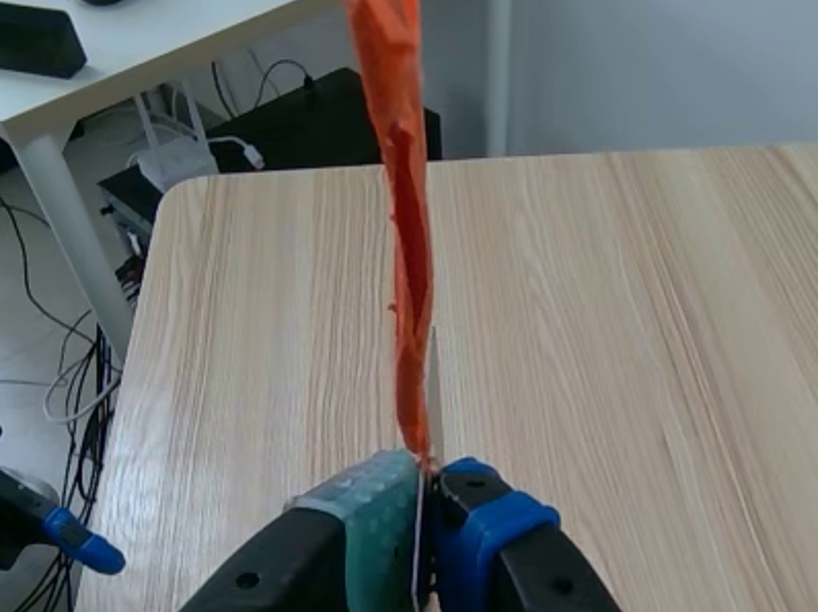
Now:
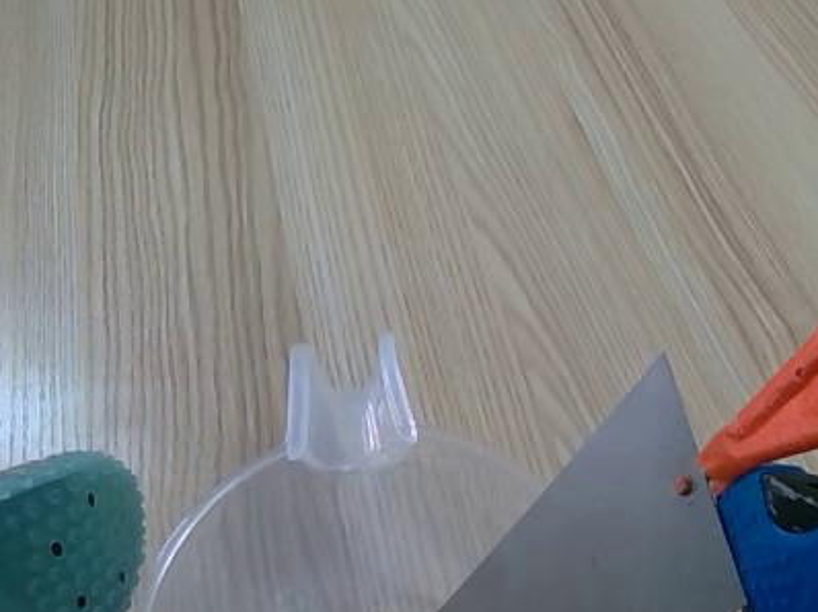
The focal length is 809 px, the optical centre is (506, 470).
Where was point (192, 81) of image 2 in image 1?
[389, 377]
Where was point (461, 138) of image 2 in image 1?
[578, 447]
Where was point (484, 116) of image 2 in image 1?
[596, 430]
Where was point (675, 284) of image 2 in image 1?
[722, 590]
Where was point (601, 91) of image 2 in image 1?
[685, 417]
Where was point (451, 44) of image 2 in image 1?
[578, 364]
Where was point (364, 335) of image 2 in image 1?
hidden
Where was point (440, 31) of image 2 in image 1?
[571, 352]
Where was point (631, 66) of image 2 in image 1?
[711, 398]
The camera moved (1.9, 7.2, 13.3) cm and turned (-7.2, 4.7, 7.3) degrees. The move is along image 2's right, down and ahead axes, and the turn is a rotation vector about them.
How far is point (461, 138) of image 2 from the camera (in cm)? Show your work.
Same point in image 1: (578, 447)
Lens distortion: small
Corrected for the turn = (578, 447) rotated by (7.2, -4.7, -7.3) degrees = (502, 340)
Shift in y = 340 - 138 = 202 px
Pixels from centre = 340 - 470 = -130 px
Depth = (focal length * move down - pixels from centre * move ahead) / shift = (809 * 7.2 - (-130) * 13.3) / 202 = (5824.8 - (-1729)) / 202 = 7553.8 / 202 = 37.4 cm
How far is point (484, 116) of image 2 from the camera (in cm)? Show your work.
Same point in image 1: (596, 430)
Lens distortion: small
Corrected for the turn = (596, 430) rotated by (7.2, -4.7, -7.3) degrees = (518, 321)
Shift in y = 321 - 116 = 205 px
Pixels from centre = 321 - 470 = -149 px
Depth = (focal length * move down - pixels from centre * move ahead) / shift = (809 * 7.2 - (-149) * 13.3) / 205 = (5824.8 - (-1981.7)) / 205 = 7806.5 / 205 = 38.1 cm
